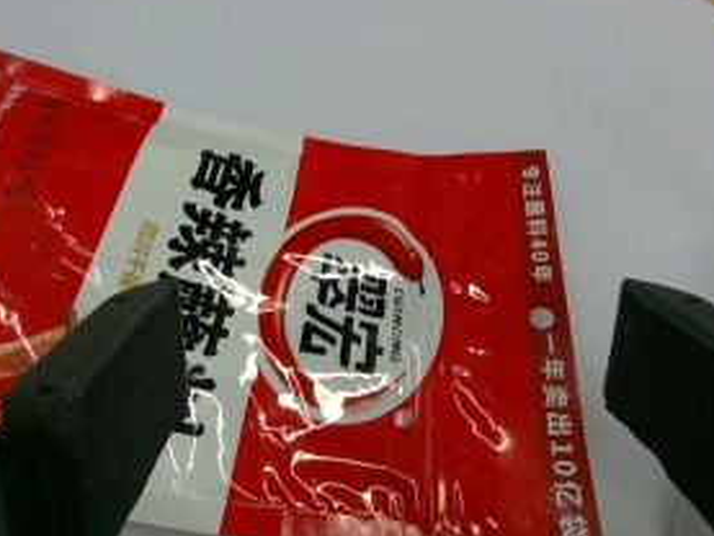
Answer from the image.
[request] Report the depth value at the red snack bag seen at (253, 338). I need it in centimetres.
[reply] 18 cm.
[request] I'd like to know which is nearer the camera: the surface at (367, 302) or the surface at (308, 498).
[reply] The surface at (308, 498).
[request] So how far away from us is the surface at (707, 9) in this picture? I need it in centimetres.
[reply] 35 cm.
